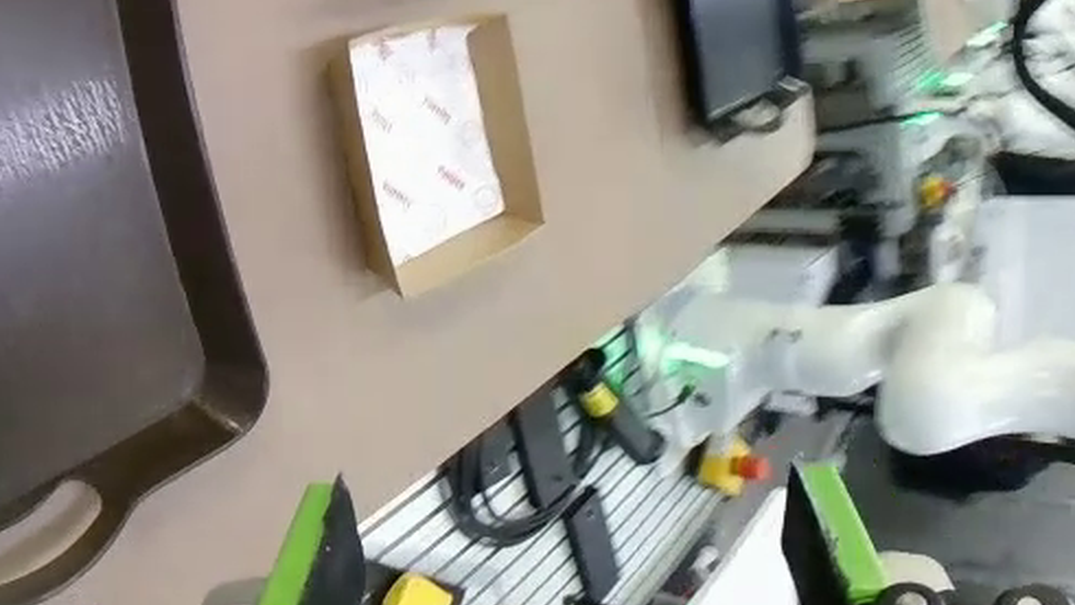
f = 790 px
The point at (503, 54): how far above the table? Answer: 2.0 cm
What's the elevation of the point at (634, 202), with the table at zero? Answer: 0.0 cm
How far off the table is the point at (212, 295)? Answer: 1.8 cm
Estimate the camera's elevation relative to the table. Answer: 35.2 cm
